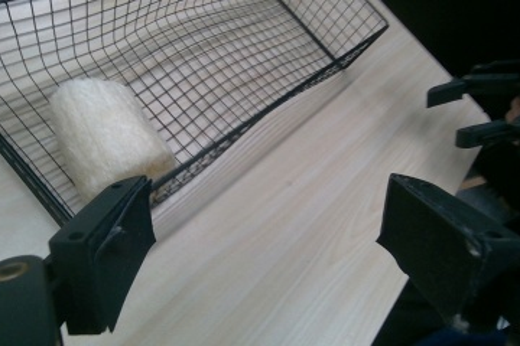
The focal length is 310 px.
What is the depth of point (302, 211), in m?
0.300
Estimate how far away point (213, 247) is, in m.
0.253
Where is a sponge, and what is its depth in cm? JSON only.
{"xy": [111, 146], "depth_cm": 18.3}
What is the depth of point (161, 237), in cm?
24.0
